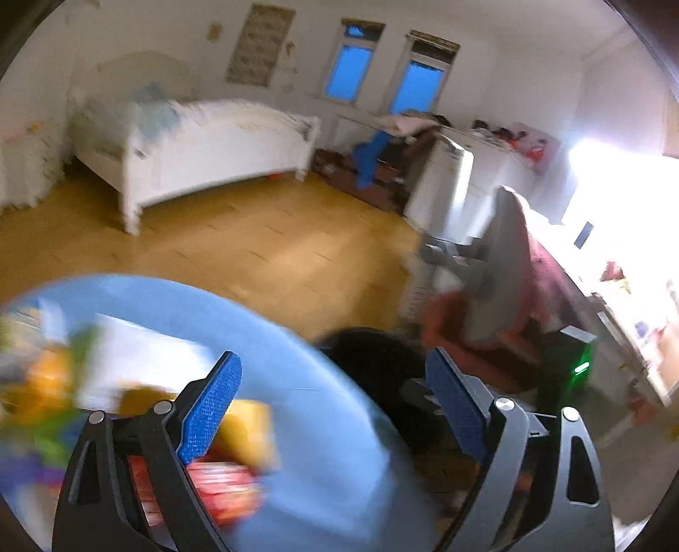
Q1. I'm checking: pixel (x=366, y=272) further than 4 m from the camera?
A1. No.

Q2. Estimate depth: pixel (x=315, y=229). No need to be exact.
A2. Somewhere near 1.8 m.

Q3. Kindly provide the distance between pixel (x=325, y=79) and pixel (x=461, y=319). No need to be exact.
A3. About 3.7 m apart.

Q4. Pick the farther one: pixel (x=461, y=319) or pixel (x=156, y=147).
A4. The farther one is pixel (x=156, y=147).

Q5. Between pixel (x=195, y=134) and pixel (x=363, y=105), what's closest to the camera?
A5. Pixel (x=195, y=134), by the look of it.

